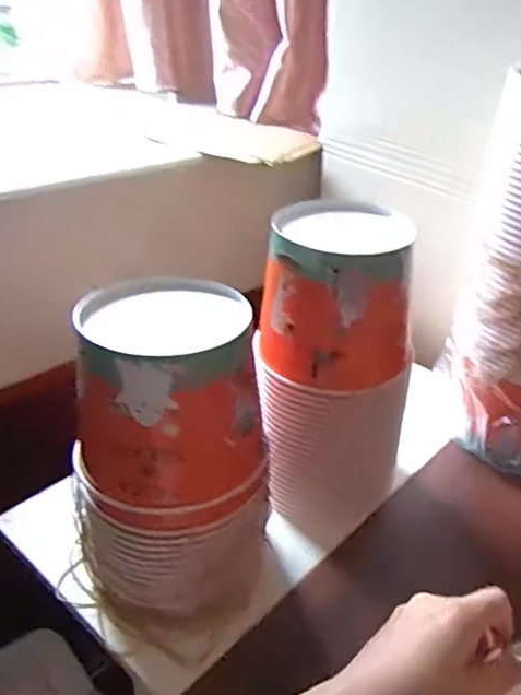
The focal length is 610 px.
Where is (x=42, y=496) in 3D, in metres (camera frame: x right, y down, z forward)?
(-0.236, 0.165, 0.697)

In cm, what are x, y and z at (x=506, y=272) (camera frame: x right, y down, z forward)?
(25.7, -7.7, 60.7)

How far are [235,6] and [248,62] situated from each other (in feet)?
0.323

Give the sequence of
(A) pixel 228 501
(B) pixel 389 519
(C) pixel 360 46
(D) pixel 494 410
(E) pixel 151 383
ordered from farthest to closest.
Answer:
(C) pixel 360 46, (B) pixel 389 519, (D) pixel 494 410, (A) pixel 228 501, (E) pixel 151 383

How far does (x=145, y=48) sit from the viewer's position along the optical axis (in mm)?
1423

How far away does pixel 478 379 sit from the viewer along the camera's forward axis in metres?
0.685

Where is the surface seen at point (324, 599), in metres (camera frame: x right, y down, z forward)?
(0.089, 0.343, 0.811)

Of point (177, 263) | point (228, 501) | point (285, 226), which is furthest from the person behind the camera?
point (177, 263)

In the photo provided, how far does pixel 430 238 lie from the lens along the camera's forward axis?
3.251 feet

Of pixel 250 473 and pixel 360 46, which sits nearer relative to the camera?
pixel 250 473

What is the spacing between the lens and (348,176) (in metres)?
1.010

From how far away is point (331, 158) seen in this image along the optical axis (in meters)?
1.014

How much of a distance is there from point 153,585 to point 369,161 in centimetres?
73.3

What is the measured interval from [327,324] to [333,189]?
556 mm

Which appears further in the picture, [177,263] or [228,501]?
[177,263]

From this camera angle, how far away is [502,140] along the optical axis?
60.0 centimetres

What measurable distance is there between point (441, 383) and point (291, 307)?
0.364 meters

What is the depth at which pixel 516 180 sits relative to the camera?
0.570 m

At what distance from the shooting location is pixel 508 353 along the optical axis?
0.642 metres

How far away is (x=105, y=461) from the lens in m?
0.506

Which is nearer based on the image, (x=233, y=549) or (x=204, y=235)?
(x=233, y=549)

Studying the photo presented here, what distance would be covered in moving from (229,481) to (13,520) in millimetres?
297

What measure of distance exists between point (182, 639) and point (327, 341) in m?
0.302
